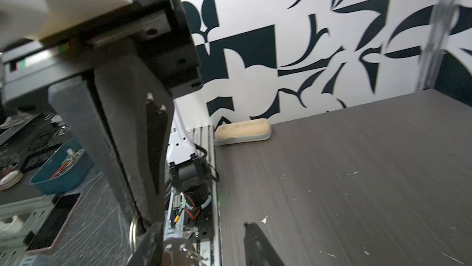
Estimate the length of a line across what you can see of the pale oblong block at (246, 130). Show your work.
Real span ≈ 18.5 cm
Edge pixels: (214, 135), (271, 128)
Span in the image = sqrt((271 - 214)^2 + (135 - 128)^2) = 57 px
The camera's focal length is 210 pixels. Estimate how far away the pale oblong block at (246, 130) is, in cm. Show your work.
Distance = focal length * real span / span in the image = 210 * 18.5 / 57 = 68.2 cm
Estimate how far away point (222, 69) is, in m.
0.715
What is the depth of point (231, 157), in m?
0.645
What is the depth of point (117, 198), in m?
0.102
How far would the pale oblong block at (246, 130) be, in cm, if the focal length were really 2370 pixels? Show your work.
Distance = focal length * real span / span in the image = 2370 * 18.5 / 57 = 769.2 cm
